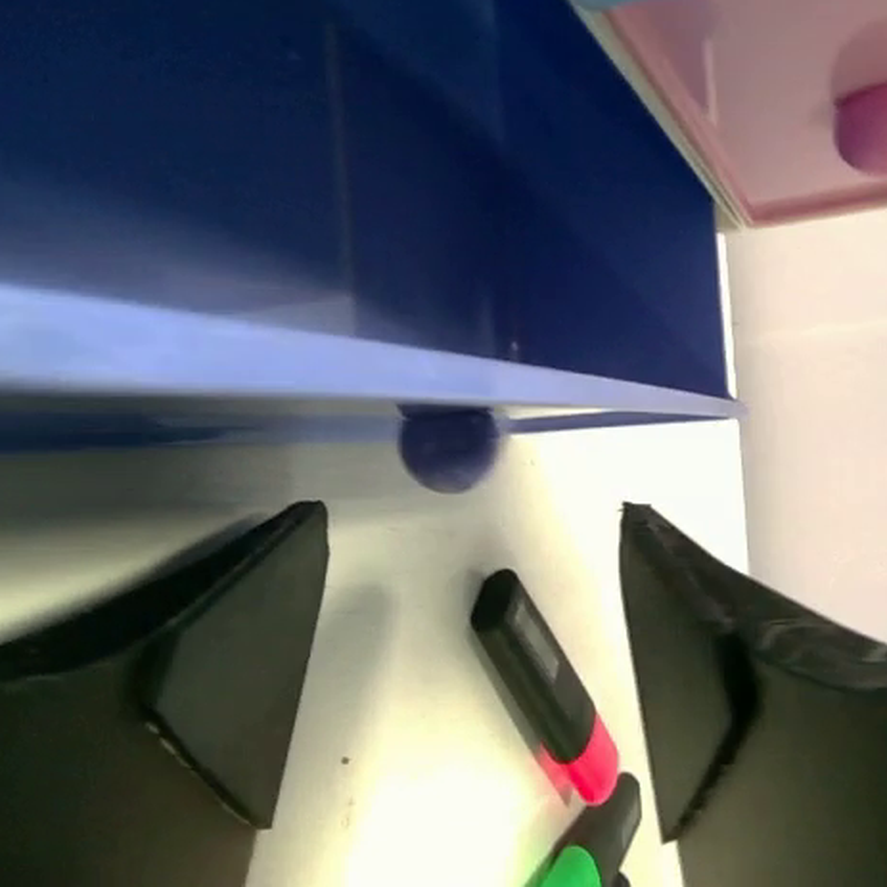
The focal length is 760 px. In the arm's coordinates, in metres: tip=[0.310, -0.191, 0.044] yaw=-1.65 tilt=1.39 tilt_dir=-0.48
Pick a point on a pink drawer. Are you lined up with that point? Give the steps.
Pink drawer: at (753, 52)
Going straight down, the gripper lands at: (324, 527)
Gap right in the picture ≈ -0.022 m (measured parallel to the ground, though from here the point appears right of the landing spot)
Gap up in the picture ≈ 0.071 m
Picture right, in the arm's axes = (cos(yaw), sin(yaw)) = (cos(-1.65), sin(-1.65)) = (-0.079, -0.997)
Picture up, in the arm's axes = (-sin(yaw), cos(yaw)) = (0.997, -0.079)
Move = gap right × picture right + gap up × picture up = -0.022 × (-0.079, -0.997) + 0.071 × (0.997, -0.079) = (0.073, 0.016) m
New position = tip + move = (0.310, -0.191) + (0.073, 0.016) = (0.383, -0.175) m
Distance to move = √(0.073² + 0.016²) = 0.075 m
Lined up (within 0.02 m)? 0.075 ≥ 0.02, so no
